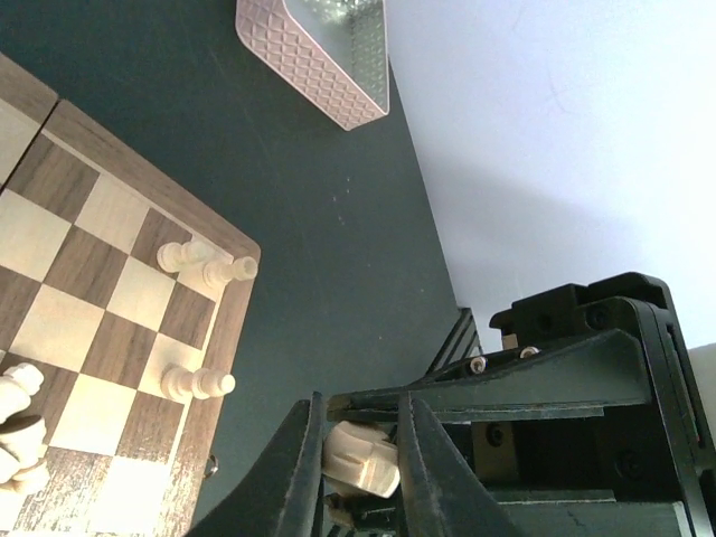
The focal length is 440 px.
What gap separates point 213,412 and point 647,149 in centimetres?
61.1

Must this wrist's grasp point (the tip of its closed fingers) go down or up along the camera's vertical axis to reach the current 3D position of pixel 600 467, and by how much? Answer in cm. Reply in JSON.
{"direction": "down", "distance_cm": 2.1}

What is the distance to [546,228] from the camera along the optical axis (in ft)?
2.16

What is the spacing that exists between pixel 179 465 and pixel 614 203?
0.62m

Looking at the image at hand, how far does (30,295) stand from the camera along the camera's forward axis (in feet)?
0.60

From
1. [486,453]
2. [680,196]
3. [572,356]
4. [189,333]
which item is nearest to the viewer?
[572,356]

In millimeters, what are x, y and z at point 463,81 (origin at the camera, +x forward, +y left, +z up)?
(639, -152, 278)

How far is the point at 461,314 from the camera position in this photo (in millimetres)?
739

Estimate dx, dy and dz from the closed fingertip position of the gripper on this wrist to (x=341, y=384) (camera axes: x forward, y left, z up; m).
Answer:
(0.310, 0.017, -0.072)

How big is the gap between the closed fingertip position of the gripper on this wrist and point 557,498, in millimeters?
48

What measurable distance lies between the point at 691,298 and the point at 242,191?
2.045 ft

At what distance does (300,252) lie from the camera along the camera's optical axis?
384 millimetres

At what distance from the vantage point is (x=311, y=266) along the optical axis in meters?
0.39

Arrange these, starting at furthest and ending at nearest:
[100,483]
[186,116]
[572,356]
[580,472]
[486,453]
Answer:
[186,116] > [100,483] > [486,453] > [580,472] > [572,356]

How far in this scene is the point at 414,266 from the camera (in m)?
0.59

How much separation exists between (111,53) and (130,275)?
140 millimetres

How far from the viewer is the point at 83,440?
0.628ft

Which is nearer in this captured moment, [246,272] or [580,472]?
[580,472]

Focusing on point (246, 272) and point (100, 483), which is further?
point (246, 272)

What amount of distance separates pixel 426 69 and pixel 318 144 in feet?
1.04

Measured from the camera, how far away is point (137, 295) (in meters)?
0.22

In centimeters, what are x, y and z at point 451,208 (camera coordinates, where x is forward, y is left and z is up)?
(70.8, -14.8, 10.1)

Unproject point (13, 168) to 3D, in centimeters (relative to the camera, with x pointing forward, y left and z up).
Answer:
(18.3, 14.6, 4.3)

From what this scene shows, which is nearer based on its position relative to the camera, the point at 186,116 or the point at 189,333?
the point at 189,333

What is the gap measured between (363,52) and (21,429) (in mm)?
487

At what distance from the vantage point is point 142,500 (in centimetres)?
21.0

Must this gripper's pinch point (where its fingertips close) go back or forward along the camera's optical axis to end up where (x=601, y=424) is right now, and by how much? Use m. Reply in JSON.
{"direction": "forward", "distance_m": 0.027}
